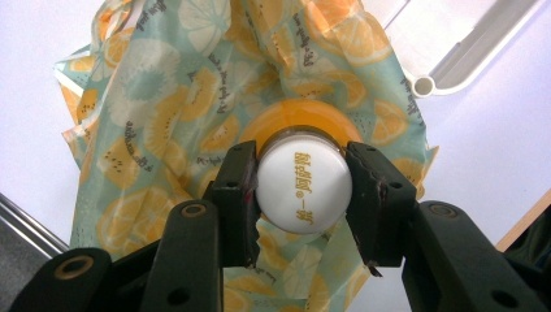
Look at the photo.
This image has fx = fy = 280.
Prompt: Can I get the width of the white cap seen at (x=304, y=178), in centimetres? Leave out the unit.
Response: 3.0

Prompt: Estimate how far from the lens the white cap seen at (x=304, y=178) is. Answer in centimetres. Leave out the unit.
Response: 9.1

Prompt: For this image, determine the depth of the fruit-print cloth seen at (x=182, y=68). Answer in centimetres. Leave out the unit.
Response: 15.1

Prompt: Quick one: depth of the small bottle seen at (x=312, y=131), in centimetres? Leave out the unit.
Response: 9.8

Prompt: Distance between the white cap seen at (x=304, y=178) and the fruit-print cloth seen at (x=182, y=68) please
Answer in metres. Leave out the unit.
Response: 0.100

